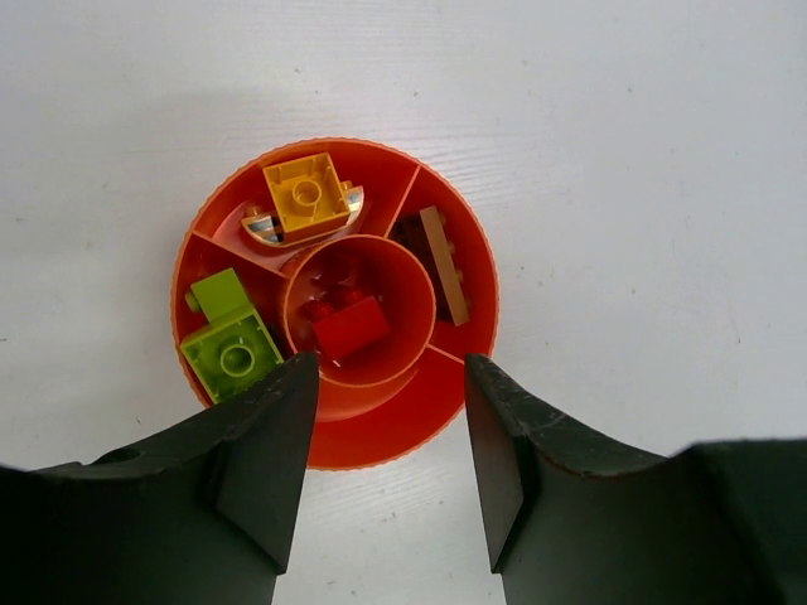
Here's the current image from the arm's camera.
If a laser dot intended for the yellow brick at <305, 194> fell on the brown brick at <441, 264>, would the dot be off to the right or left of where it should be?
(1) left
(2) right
2
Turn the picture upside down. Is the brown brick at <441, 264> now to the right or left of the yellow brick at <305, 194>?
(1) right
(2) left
2
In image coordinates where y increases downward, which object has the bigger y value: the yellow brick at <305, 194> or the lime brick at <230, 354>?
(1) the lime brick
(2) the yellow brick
1
